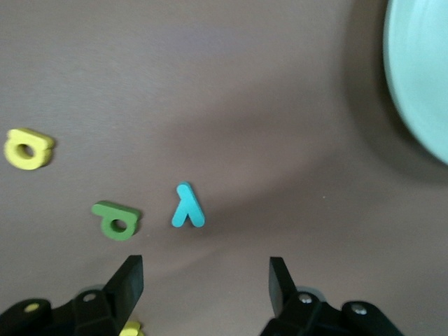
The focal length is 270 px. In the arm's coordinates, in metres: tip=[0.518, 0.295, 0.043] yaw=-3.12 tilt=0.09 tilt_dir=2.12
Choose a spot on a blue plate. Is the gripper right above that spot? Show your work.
Blue plate: at (416, 28)
Where the gripper would land: (208, 235)
Offset right in the image ≈ 0.141 m
Offset up in the image ≈ 0.146 m
Image right, in the arm's axes = (cos(yaw), sin(yaw)) = (cos(-3.12), sin(-3.12)) = (-1.000, -0.022)
Image up, in the arm's axes = (-sin(yaw), cos(yaw)) = (0.022, -1.000)
Move = offset right · image right + offset up · image up = 0.141 · (-1.000, -0.022) + 0.146 · (0.022, -1.000) = (-0.138, -0.149) m
Target = tip + move = (0.518, 0.295) + (-0.138, -0.149) = (0.380, 0.146) m
Length of the move = √((-0.138)² + (-0.149)²) = 0.203 m
Lined up (within 0.02 m)? 0.203 ≥ 0.02, so no
